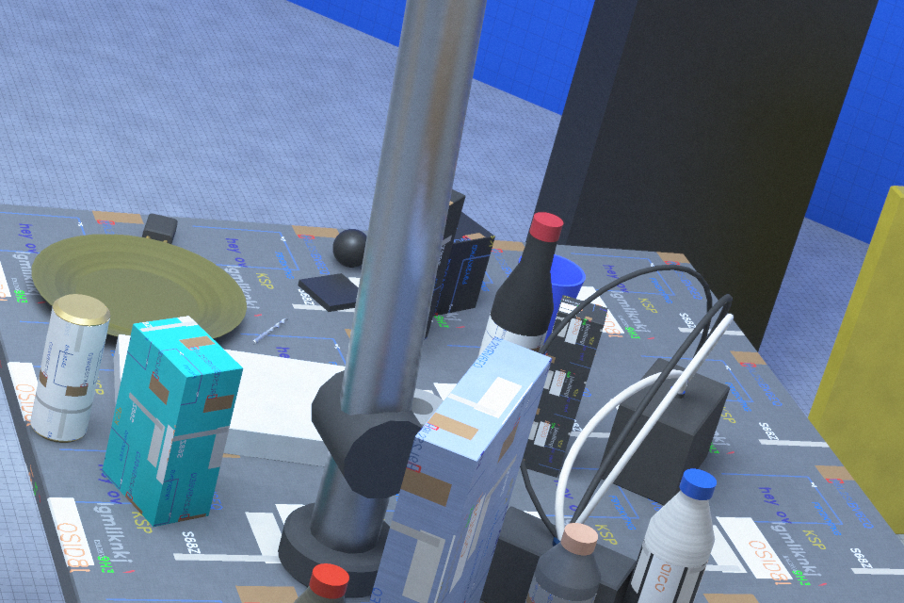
Query: Find the depth of the can at x=70, y=367.
Options: 3.34 m | 2.31 m
Result: 2.31 m
Query: Range to the tile at x=330, y=291?
Options: 2.73 m | 5.84 m
Result: 2.73 m
Query: How far do you reckon the surface at x=22, y=139 is from the tile at x=330, y=291?
Options: 1.83 m | 0.87 m
Result: 1.83 m
Query: Which one is more in the foreground, the plate at x=140, y=282 or the surface at x=22, y=139?
Options: the plate at x=140, y=282 | the surface at x=22, y=139
Result: the plate at x=140, y=282
